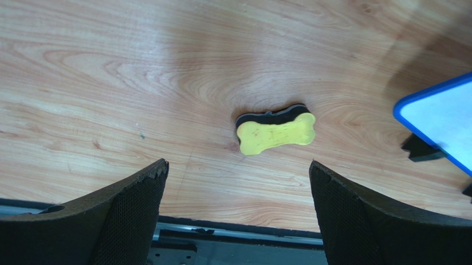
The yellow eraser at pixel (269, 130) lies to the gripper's right.
